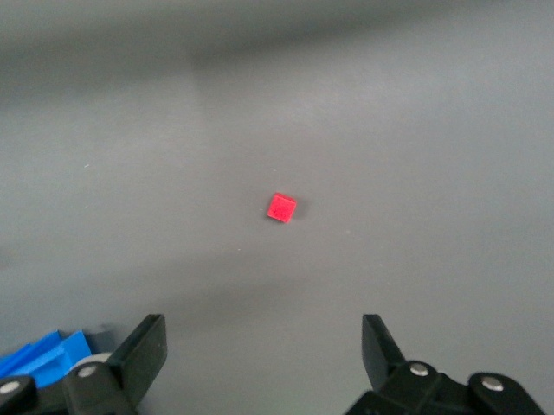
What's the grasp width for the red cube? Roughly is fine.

39 millimetres

